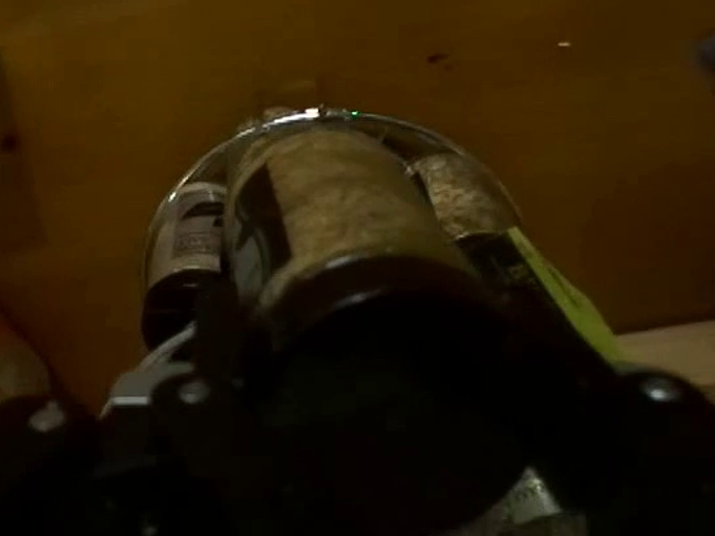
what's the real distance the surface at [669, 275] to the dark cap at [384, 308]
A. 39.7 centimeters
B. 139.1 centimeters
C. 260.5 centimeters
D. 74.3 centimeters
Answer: A
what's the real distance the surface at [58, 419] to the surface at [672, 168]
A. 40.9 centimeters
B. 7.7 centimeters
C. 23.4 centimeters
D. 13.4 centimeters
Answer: A
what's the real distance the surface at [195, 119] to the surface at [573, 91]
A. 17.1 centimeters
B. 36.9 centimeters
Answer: A
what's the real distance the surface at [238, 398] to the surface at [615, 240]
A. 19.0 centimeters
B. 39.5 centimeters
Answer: B
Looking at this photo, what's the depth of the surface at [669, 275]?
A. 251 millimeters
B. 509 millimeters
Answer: B
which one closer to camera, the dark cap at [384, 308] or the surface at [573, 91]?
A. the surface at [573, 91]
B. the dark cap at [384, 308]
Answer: B
